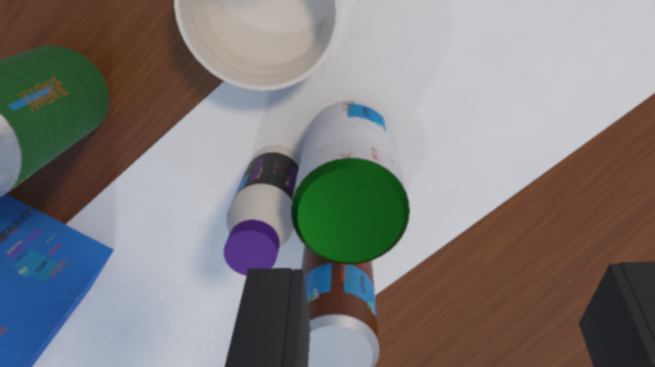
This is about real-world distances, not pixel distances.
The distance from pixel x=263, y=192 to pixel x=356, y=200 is 6.9 cm.
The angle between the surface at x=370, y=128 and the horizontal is 90 degrees.
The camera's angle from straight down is 24 degrees.
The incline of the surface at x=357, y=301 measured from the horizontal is 90 degrees.
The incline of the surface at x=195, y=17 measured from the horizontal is 80 degrees.
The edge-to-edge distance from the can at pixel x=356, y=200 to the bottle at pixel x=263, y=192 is 0.7 cm.
